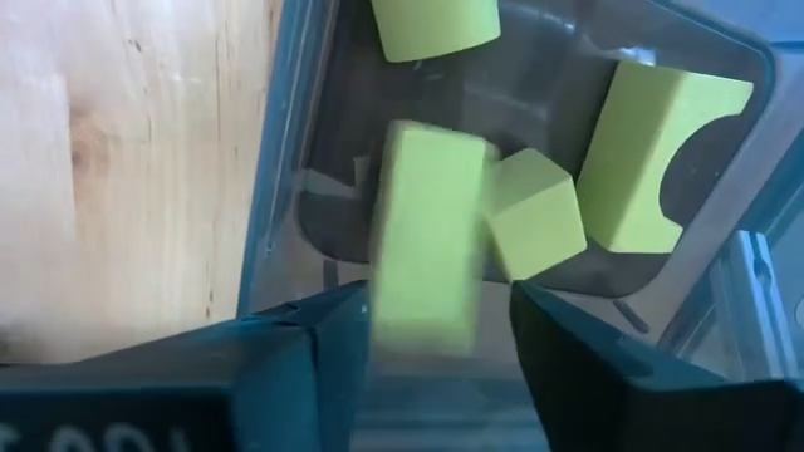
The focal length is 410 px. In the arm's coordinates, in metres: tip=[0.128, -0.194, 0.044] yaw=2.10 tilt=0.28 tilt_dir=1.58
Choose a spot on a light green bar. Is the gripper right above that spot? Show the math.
Light green bar: pixel (429, 239)
Going straight down, the gripper lands at: (433, 281)
Gap right in the image ≈ 0.000 m
Gap up in the image ≈ 0.012 m
Image right, in the arm's axes = (cos(yaw), sin(yaw)) = (cos(2.10), sin(2.10)) = (-0.505, 0.863)
Image up, in the arm's axes = (-sin(yaw), cos(yaw)) = (-0.863, -0.505)
Move = gap right × image right + gap up × image up = 0.000 × (-0.505, 0.863) + 0.012 × (-0.863, -0.505) = (-0.010, -0.006) m
Target = tip + move = (0.128, -0.194) + (-0.010, -0.006) = (0.118, -0.200) m
Distance to move = √((-0.010)² + (-0.006)²) = 0.012 m
Lined up (within 0.02 m)? 0.012 < 0.02, so yes
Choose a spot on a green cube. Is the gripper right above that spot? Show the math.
Green cube: pixel (538, 229)
Going straight down, the gripper lands at: (433, 281)
Gap right in the image ≈ 0.038 m
Gap up in the image ≈ 0.007 m
Image right, in the arm's axes = (cos(yaw), sin(yaw)) = (cos(2.10), sin(2.10)) = (-0.505, 0.863)
Image up, in the arm's axes = (-sin(yaw), cos(yaw)) = (-0.863, -0.505)
Move = gap right × image right + gap up × image up = 0.038 × (-0.505, 0.863) + 0.007 × (-0.863, -0.505) = (-0.025, 0.029) m
Target = tip + move = (0.128, -0.194) + (-0.025, 0.029) = (0.103, -0.165) m
Distance to move = √((-0.025)² + 0.029²) = 0.038 m
Lined up (within 0.02 m)? 0.038 ≥ 0.02, so no
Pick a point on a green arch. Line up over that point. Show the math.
Green arch: pixel (663, 158)
Going straight down, the gripper lands at: (433, 281)
Gap right in the image ≈ 0.076 m
Gap up in the image ≈ 0.029 m
Image right, in the arm's axes = (cos(yaw), sin(yaw)) = (cos(2.10), sin(2.10)) = (-0.505, 0.863)
Image up, in the arm's axes = (-sin(yaw), cos(yaw)) = (-0.863, -0.505)
Move = gap right × image right + gap up × image up = 0.076 × (-0.505, 0.863) + 0.029 × (-0.863, -0.505) = (-0.063, 0.051) m
Target = tip + move = (0.128, -0.194) + (-0.063, 0.051) = (0.065, -0.143) m
Distance to move = √((-0.063)² + 0.051²) = 0.081 m
Lined up already (within 0.02 m)? 0.081 ≥ 0.02, so no
